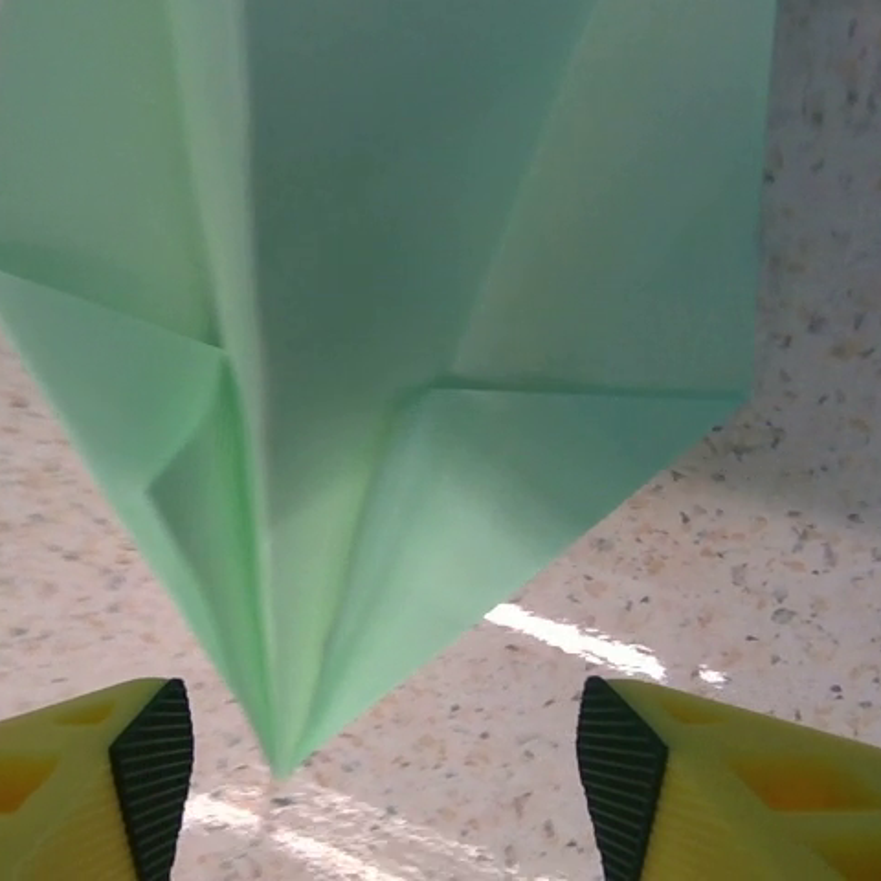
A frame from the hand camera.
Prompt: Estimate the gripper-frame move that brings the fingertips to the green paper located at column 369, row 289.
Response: Go 3 mm to the left, 39 mm up and 66 mm forward.

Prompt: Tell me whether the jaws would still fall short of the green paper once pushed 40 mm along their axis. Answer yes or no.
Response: yes

